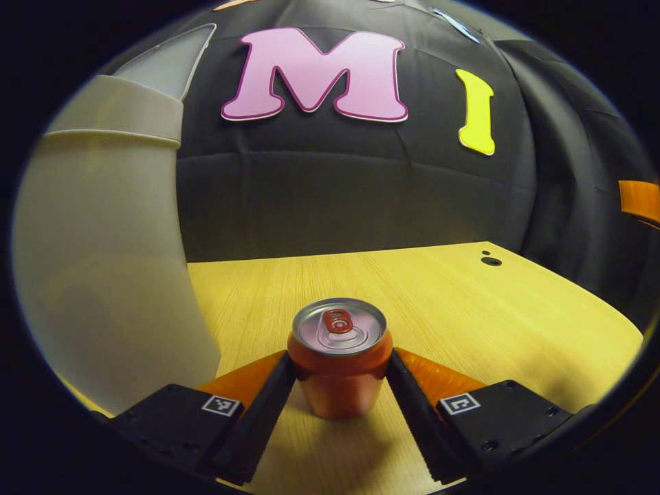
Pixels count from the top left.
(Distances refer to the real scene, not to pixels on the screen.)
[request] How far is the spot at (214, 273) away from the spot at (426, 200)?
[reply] Taking depth into account, the spot at (214, 273) and the spot at (426, 200) are 501 millimetres apart.
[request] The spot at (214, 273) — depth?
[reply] Seen from the camera, the spot at (214, 273) lies at a depth of 413 millimetres.
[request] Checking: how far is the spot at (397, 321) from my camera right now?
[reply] The range from the camera to the spot at (397, 321) is 274 millimetres.
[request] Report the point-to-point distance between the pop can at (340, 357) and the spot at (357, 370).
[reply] The distance separating the pop can at (340, 357) and the spot at (357, 370) is roughly 14 millimetres.
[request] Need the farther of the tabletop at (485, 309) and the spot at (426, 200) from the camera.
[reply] Between the tabletop at (485, 309) and the spot at (426, 200), the one lying at greater depth is the spot at (426, 200).
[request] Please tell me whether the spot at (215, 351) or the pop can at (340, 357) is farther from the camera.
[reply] Measured from the camera, the farther of the spot at (215, 351) and the pop can at (340, 357) is the spot at (215, 351).
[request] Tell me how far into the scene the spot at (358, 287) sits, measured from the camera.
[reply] The camera sees the spot at (358, 287) at a depth of 363 millimetres.
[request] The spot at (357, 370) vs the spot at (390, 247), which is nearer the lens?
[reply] Between the spot at (357, 370) and the spot at (390, 247), the lens is nearest to the spot at (357, 370).
